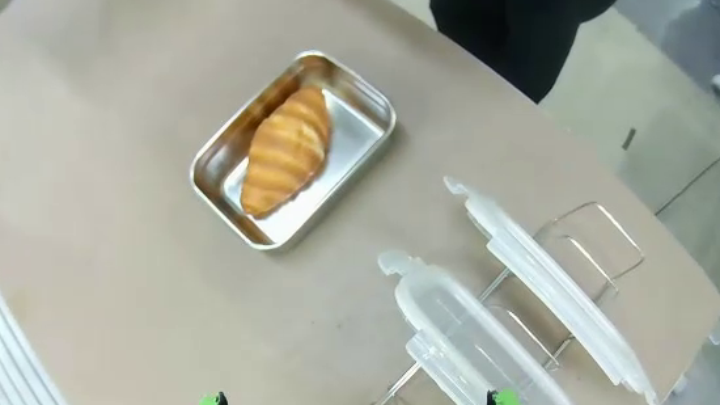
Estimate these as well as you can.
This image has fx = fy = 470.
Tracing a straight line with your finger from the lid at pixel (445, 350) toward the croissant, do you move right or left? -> Left.
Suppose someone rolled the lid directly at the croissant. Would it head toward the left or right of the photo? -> Left.
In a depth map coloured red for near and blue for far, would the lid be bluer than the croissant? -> No.
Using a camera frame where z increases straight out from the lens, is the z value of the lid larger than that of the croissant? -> No.
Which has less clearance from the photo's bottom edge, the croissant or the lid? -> The lid.
